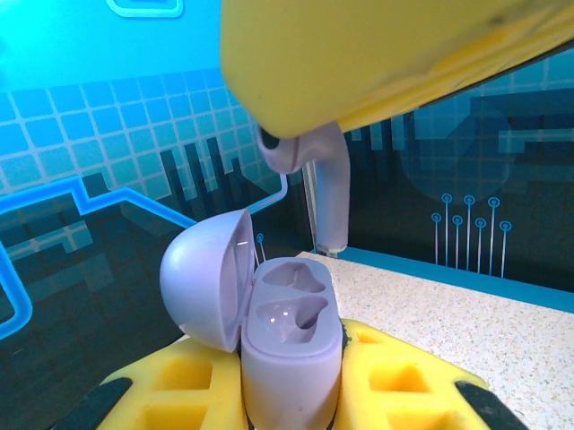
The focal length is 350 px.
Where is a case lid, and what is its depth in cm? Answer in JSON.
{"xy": [208, 263], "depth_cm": 6.3}
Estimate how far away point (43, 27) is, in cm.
40.0
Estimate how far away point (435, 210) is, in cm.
62.8
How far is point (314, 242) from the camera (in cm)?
81.9
